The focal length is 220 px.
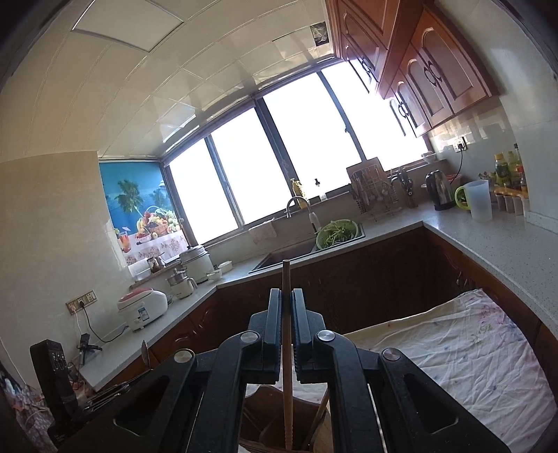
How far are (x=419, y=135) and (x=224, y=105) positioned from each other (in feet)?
5.88

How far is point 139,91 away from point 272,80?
1.23m

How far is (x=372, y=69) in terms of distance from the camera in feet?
3.23

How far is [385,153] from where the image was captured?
1.61 metres

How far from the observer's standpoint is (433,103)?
730 mm

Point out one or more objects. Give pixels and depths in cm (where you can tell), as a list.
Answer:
- wooden chopstick (287, 348)
- holder (265, 411): 24.7 cm

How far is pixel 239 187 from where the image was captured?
2109mm

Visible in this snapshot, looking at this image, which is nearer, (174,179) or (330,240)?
(330,240)

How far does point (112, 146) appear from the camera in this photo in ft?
4.53

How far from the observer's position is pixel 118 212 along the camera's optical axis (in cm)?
151.6

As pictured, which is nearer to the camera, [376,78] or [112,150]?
[376,78]

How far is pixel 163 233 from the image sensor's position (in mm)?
1999

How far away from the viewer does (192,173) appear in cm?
220.2

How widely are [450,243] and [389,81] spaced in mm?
1121

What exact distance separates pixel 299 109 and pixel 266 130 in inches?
14.82

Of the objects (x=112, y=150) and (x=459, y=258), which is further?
(x=112, y=150)

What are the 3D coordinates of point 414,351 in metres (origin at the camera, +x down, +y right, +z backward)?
(0.248, 0.288, -0.360)

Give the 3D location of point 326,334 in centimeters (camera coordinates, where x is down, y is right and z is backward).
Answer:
(3.8, 1.7, -7.9)
